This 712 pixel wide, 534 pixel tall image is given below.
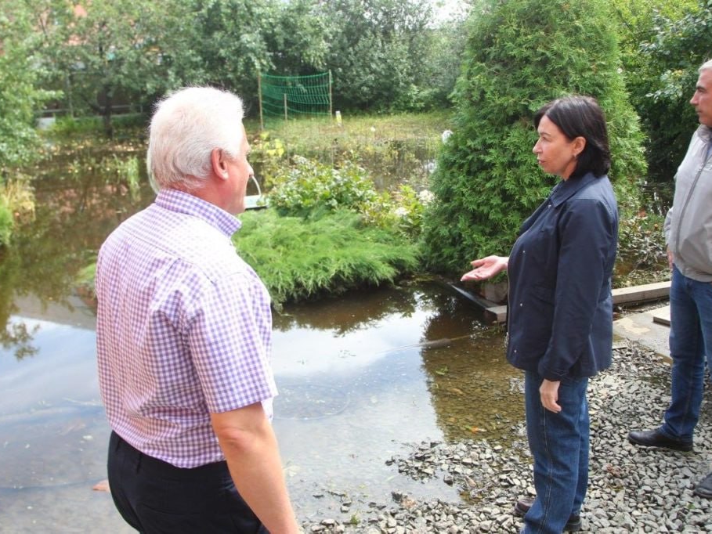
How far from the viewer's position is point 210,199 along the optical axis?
5.63 feet

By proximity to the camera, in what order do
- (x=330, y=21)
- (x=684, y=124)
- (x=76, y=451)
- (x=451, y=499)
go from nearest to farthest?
(x=451, y=499) < (x=76, y=451) < (x=684, y=124) < (x=330, y=21)

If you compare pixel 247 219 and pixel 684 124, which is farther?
pixel 684 124

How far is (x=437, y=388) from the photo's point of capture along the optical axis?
15.2 ft

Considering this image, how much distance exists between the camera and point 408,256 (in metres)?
6.65

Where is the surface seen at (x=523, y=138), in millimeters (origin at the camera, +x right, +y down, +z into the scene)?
(1373, -1055, 5541)

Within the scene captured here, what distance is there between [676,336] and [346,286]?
11.7 ft

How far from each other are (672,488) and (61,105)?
73.5ft

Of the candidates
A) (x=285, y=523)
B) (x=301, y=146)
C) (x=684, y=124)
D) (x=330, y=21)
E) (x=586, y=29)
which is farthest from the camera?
(x=330, y=21)

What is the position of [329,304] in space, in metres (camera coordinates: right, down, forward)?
(-0.25, 0.35, 6.44)

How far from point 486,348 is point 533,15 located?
2.73 m

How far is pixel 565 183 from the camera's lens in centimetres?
256

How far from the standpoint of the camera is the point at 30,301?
6734 mm

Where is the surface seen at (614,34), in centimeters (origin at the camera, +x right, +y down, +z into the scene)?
(217, -195, 567)

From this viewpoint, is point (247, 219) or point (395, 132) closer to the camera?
point (247, 219)

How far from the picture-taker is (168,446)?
1705mm

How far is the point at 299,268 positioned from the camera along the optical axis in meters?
6.34

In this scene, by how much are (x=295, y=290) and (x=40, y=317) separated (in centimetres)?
236

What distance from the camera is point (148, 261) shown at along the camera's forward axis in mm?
1645

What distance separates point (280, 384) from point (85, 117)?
19132 millimetres

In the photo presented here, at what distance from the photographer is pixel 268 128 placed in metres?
19.1

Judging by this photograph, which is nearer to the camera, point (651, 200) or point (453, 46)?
point (651, 200)

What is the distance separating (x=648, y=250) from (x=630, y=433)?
11.9 ft
